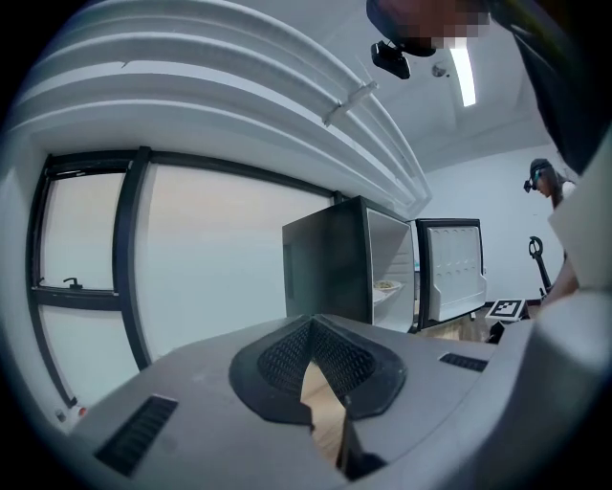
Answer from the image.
the spot at pixel (229, 308) observed depth (centimetres) = 79
the spot at pixel (308, 189) vs the spot at pixel (327, 222) closest = spot at pixel (327, 222)
camera-nearest of the spot at pixel (194, 310) and the spot at pixel (229, 168) = spot at pixel (194, 310)
sensor-to-spot at pixel (320, 199) distance (centimetres) = 140
